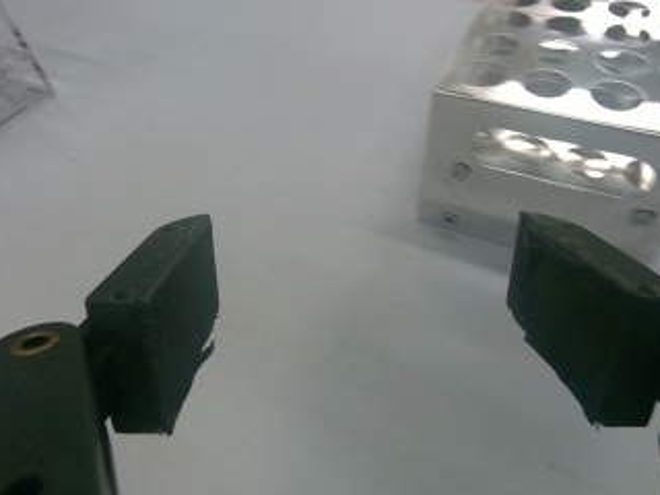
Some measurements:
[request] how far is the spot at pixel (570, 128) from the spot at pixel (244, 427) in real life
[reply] 16.0 cm
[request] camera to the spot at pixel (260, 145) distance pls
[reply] 27.1 cm
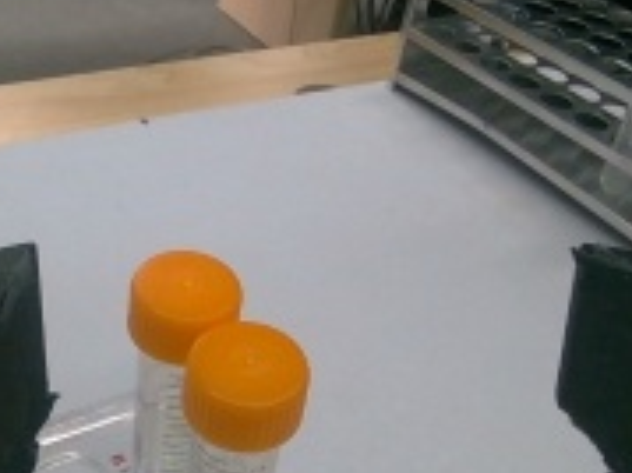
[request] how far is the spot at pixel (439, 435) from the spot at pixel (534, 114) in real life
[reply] 21.7 cm
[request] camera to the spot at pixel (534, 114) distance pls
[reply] 43.4 cm
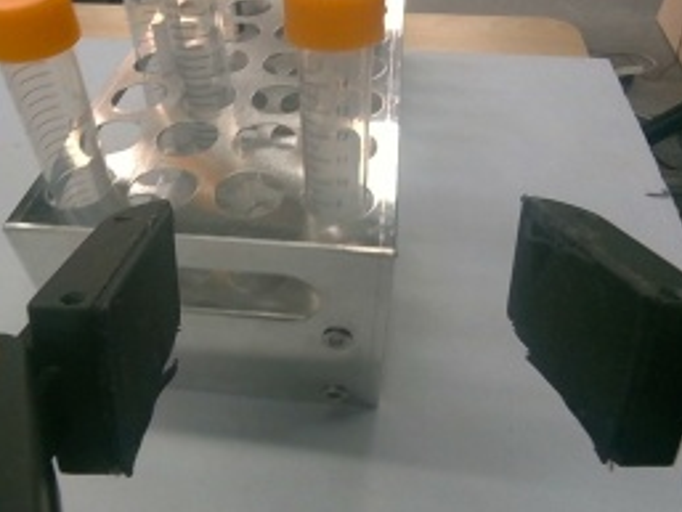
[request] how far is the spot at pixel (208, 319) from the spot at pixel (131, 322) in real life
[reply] 8.5 cm
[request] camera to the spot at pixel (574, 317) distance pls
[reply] 8.7 cm
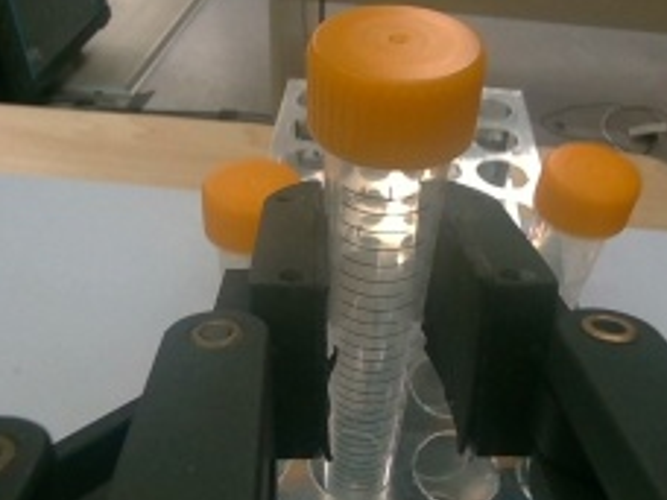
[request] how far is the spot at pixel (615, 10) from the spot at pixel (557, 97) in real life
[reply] 51.4 cm
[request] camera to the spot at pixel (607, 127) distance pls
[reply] 170.8 cm
